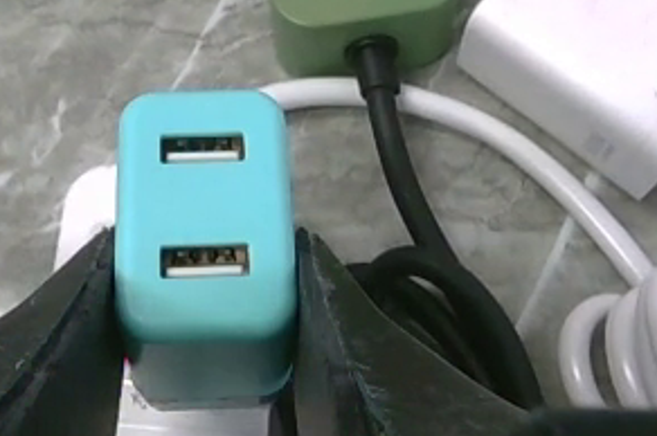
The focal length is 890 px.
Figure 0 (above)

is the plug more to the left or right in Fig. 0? left
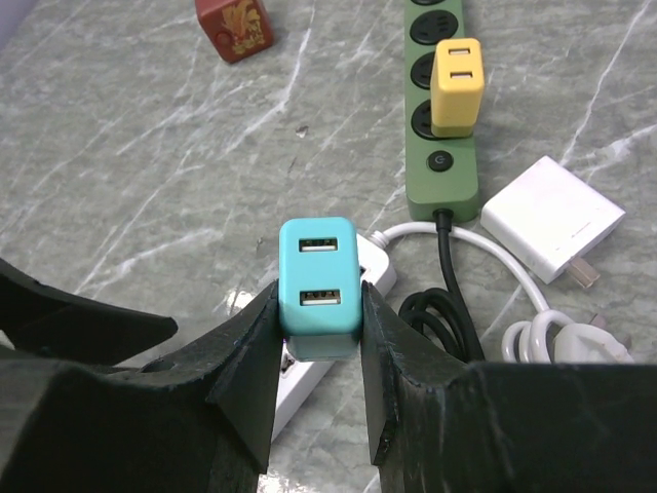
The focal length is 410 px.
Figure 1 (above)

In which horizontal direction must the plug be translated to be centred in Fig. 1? left
